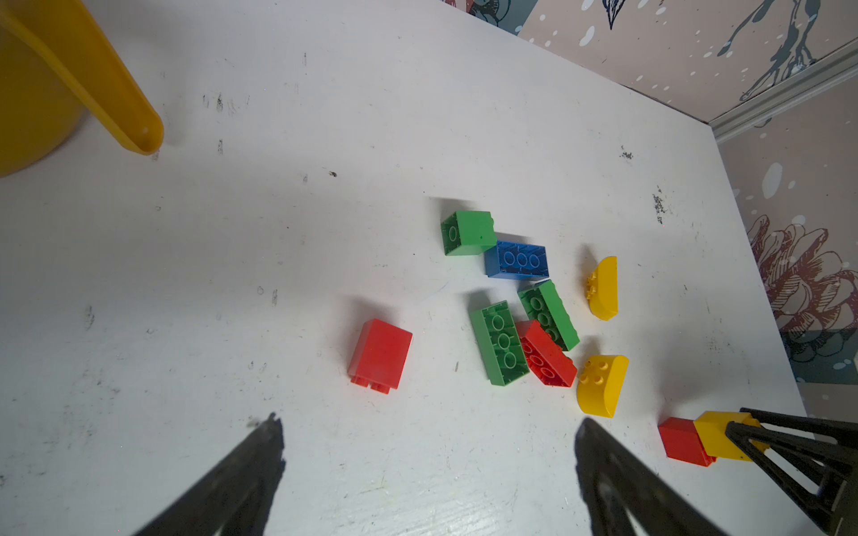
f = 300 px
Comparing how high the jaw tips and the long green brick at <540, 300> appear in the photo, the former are lower.
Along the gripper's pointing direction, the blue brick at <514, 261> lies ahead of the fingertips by 20.3 cm.
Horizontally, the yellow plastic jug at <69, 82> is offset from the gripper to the left.
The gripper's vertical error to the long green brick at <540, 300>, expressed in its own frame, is 7.7 cm down.
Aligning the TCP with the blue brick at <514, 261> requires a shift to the right.
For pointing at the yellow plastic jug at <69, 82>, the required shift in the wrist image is up.
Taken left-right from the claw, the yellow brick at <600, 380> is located 17.2 cm right.
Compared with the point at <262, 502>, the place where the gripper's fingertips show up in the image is higher.
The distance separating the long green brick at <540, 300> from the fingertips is 23.1 cm.
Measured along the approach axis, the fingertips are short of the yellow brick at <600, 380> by 15.4 cm.
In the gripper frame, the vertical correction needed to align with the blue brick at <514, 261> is 4.5 cm down.
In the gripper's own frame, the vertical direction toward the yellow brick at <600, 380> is down.
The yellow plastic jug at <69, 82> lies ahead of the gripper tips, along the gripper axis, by 9.0 cm.
